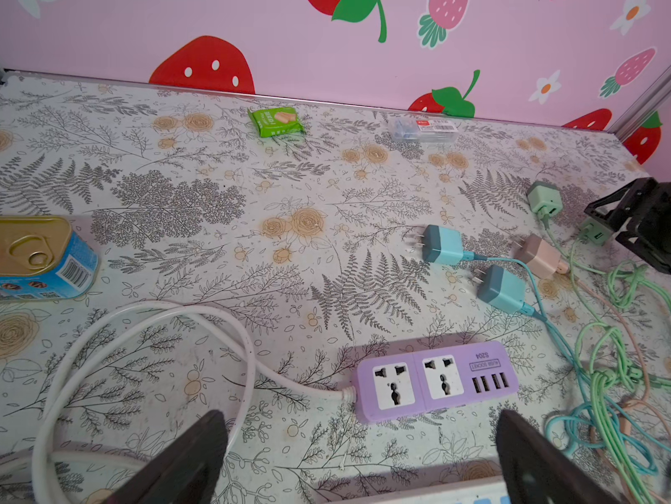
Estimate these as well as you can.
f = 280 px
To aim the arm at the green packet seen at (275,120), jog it 12 cm left and 8 cm up.
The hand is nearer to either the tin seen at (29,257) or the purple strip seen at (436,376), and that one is the purple strip.
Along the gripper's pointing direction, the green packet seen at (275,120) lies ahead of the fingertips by 40 cm.
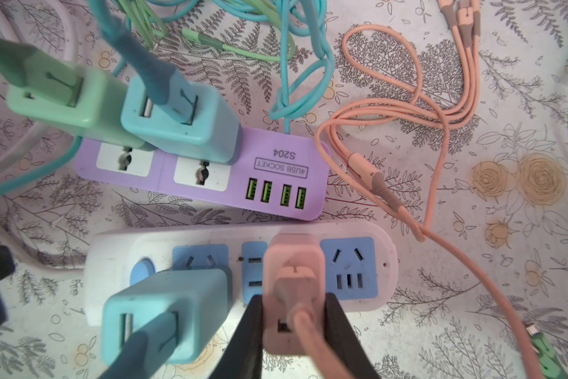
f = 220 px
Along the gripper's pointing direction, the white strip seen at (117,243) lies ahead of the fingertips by 4 cm.
